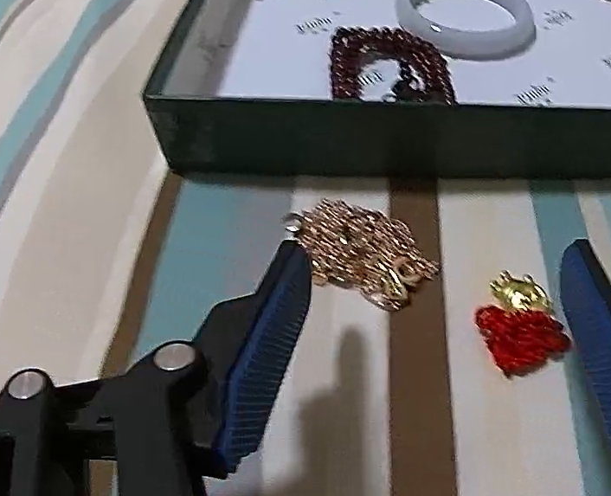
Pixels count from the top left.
Now find how far the point at (473,220) is from the point at (35,183). Measure in millimeters. 166
What depth would a depth sensor at the camera report for the point at (460,482), in millimeters? 123
Give me the range from the camera to the point at (374,364). Measure in millimeters. 146
Is the point at (35,183) nearer than 80 millimetres to the camera or not? nope
What's the camera's distance to the point at (473,220), in millimeters? 170
The point at (462,333) — depth, in millimeters? 148
